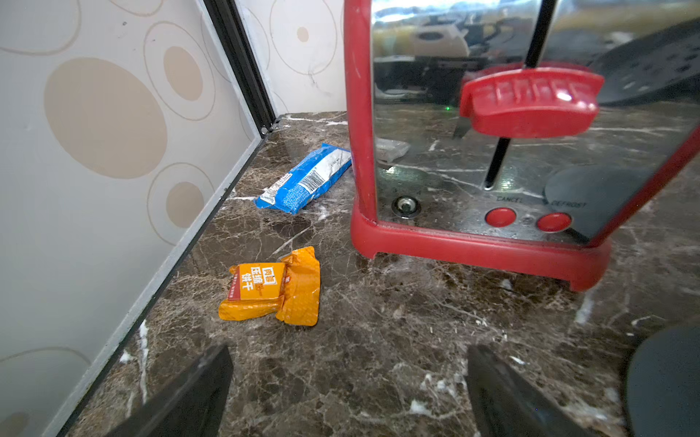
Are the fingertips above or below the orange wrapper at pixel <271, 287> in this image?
below
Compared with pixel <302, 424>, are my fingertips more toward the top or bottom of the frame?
top
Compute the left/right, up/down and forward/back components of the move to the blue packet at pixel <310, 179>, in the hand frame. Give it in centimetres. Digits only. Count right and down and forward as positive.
[-4.1, -0.2, 19.6]
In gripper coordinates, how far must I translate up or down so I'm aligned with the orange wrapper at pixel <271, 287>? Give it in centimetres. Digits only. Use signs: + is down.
4.4
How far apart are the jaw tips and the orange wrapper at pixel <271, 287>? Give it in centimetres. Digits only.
11.4
